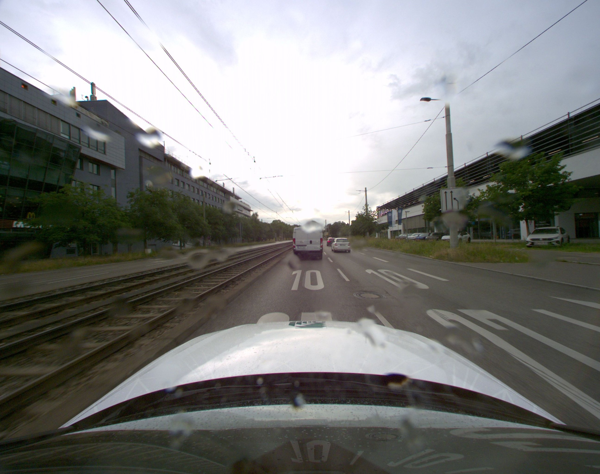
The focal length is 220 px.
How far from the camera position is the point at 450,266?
36.9 feet

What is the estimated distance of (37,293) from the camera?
22.4 feet

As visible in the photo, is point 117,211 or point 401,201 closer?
point 117,211

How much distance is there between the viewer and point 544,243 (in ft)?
48.7

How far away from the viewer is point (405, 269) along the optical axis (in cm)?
1007

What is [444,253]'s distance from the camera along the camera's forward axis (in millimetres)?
14655

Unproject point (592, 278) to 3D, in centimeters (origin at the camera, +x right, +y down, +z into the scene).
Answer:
(928, 135, 722)

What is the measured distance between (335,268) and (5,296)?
1179cm

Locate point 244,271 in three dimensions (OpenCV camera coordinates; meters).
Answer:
(-2.90, 1.69, 10.86)

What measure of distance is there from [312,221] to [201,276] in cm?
751

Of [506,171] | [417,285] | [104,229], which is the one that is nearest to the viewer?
[417,285]

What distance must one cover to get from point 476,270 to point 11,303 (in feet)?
52.3

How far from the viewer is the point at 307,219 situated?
14421 mm

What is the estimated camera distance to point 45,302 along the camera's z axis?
6060 mm

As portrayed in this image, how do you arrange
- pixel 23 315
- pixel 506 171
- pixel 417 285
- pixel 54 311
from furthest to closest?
pixel 506 171, pixel 417 285, pixel 54 311, pixel 23 315

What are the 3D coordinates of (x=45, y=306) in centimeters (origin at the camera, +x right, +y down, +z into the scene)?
(-665, 179, 576)

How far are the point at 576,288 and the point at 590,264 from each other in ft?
14.5

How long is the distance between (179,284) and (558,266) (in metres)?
14.7

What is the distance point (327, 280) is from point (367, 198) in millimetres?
42116

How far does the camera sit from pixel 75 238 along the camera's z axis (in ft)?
75.2

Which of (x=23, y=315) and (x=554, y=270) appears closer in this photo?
(x=23, y=315)

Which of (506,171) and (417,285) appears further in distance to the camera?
(506,171)

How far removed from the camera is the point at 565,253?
1221 centimetres
